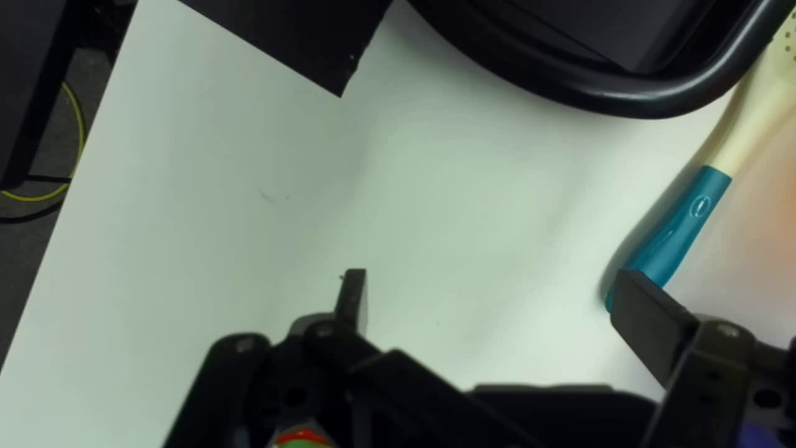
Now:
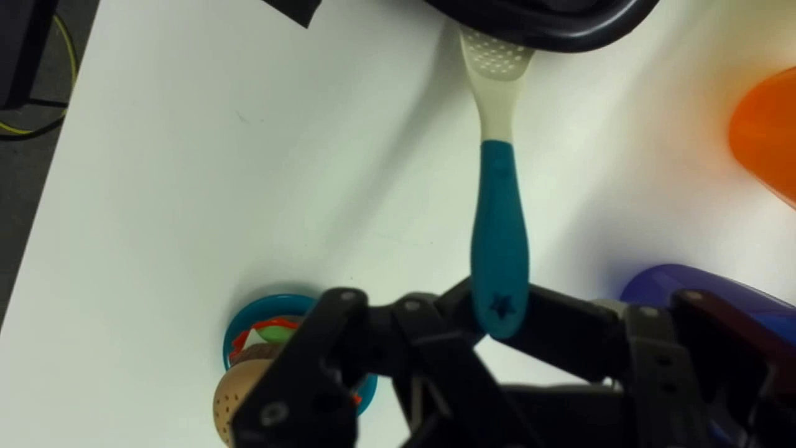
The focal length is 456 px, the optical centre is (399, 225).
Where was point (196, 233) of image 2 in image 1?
[207, 322]
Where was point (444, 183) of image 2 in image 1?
[493, 263]
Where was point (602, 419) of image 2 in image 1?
on the gripper
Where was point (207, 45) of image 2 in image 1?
[227, 117]
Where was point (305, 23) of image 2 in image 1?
[338, 93]
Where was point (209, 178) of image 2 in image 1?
[224, 261]
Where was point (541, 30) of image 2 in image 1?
[612, 95]
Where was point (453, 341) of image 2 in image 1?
on the gripper
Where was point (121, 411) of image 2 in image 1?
out of view
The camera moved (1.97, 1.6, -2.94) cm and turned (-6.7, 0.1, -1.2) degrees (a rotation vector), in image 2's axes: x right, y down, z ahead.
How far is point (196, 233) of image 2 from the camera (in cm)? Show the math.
In image 1: (207, 322)
Lens distortion: small
Corrected for the turn = (207, 322) rotated by (6.7, -0.1, 1.2) degrees = (208, 263)
Shift in y = 263 - 233 = 30 px
Pixels from centre = 263 - 225 = 38 px
Depth = (focal length · move down - pixels from centre · move ahead) / shift = (456 · 1.6 - 38 · (-2.94)) / 30 = (729.6 - (-111.72)) / 30 = 841.32 / 30 = 28.0 cm
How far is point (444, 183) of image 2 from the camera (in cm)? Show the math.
In image 1: (493, 263)
Lens distortion: small
Corrected for the turn = (493, 263) rotated by (6.7, -0.1, 1.2) degrees = (492, 212)
Shift in x = 492 - 444 = 48 px
Pixels from centre = 492 - 399 = 93 px
Depth = (focal length · move right - pixels from centre · move ahead) / shift = (456 · 1.97 - 93 · (-2.94)) / 48 = (898.32 - (-273.42)) / 48 = 1171.74 / 48 = 24.4 cm
